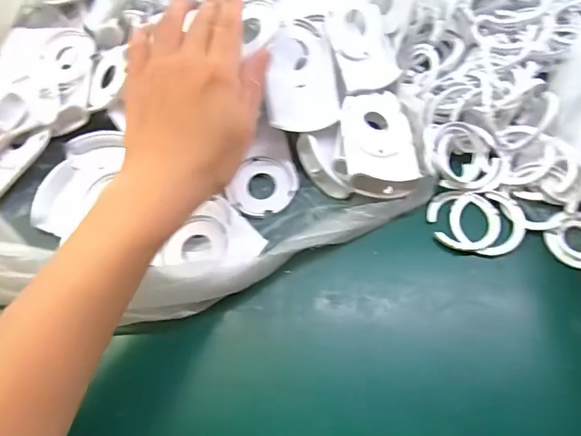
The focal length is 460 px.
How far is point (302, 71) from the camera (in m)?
0.350
